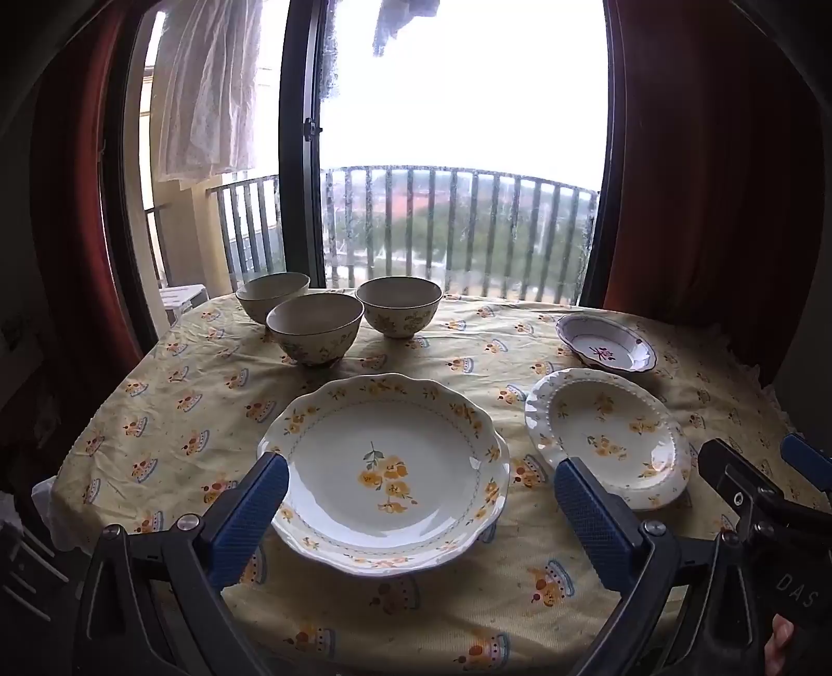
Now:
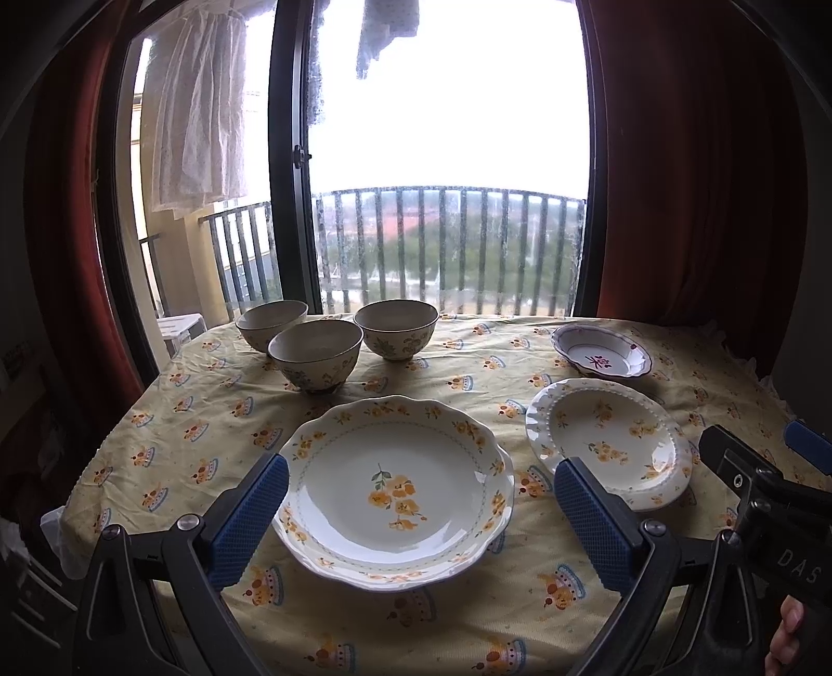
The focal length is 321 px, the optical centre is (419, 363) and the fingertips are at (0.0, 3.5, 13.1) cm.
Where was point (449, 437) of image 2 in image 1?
[445, 419]
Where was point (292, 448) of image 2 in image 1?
[284, 422]
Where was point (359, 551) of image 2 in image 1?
[345, 533]
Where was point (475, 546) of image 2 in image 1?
[465, 535]
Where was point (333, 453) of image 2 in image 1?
[325, 429]
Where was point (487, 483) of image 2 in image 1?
[481, 470]
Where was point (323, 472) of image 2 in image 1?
[314, 448]
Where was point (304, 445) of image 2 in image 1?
[296, 419]
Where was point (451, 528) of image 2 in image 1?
[441, 513]
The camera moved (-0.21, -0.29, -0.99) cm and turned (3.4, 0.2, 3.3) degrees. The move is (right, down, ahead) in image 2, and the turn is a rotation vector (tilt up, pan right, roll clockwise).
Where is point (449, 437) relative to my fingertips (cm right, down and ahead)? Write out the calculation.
Same point in image 1: (445, 419)
Lens distortion: small
With the camera's turn undone = (445, 419) rotated by (-3.4, -0.2, -3.3) degrees = (448, 437)
Disparity in x = 448 - 449 = -1 px, too small to triangulate
Estimated depth ~ 32.2 cm
Right of the camera = (x - centre x) * depth / focal length = (449 - 419) * 32.2 / 321 = 3.0 cm
Down from the camera = (y - centre y) * depth / focal length = (437 - 363) * 32.2 / 321 = 7.4 cm
From the fingertips = (right, down, depth) - fingertips = (3.0, 7.4, 32.2) - (0.0, 3.5, 13.1) = (3.0, 3.9, 19.1) cm
Between the fingers? no
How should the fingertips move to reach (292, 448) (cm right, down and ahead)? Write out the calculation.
Same point in image 1: (284, 422)
Lens distortion: small
With the camera's turn undone = (284, 422) rotated by (-3.4, -0.2, -3.3) degrees = (285, 450)
Disparity in x = 285 - 292 = -7 px, too small to triangulate
Estimated depth ~ 28.6 cm
Right of the camera ~ -12.3 cm
Down from the camera ~ 8.2 cm
From the fingertips = (right, down, depth) - fingertips = (-12.3, 8.2, 28.6) - (0.0, 3.5, 13.1) = (-12.3, 4.7, 15.5) cm
Between the fingers? no
